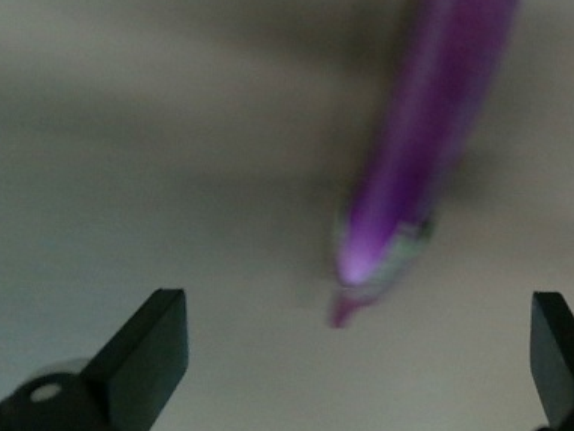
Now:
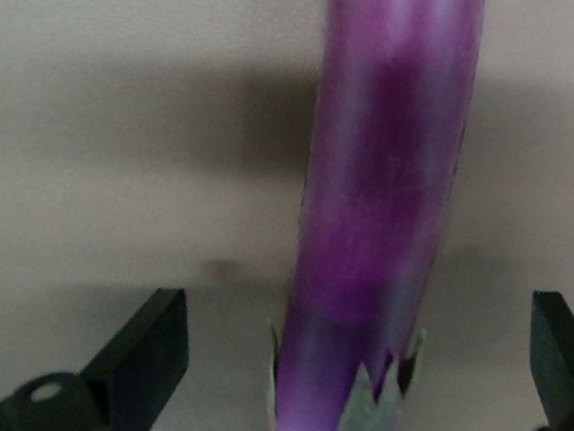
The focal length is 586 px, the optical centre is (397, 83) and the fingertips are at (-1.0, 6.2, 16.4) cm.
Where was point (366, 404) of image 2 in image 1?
[404, 240]
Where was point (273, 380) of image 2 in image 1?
[347, 221]
